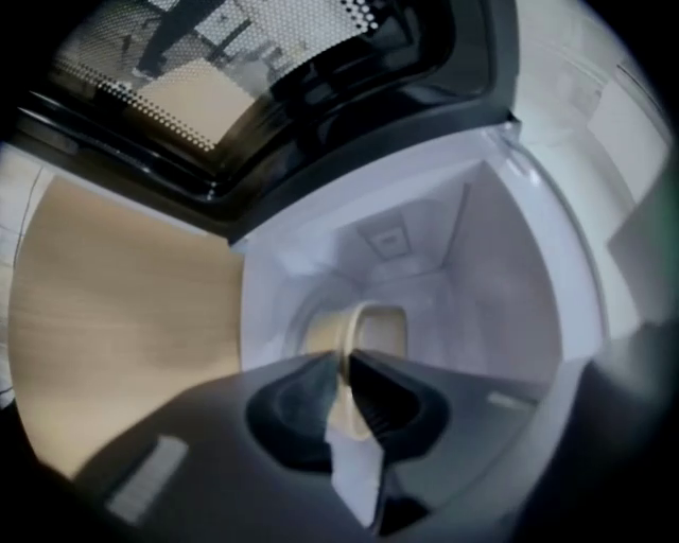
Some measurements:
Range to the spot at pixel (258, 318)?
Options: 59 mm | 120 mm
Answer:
120 mm
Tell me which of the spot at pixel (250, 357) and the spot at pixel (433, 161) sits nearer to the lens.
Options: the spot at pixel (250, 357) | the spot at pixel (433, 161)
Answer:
the spot at pixel (433, 161)
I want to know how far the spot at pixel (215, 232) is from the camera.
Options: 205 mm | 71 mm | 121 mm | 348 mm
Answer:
121 mm
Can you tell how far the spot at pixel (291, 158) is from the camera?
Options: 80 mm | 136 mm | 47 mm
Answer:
80 mm
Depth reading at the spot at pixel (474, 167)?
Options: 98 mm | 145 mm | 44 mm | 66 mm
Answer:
66 mm
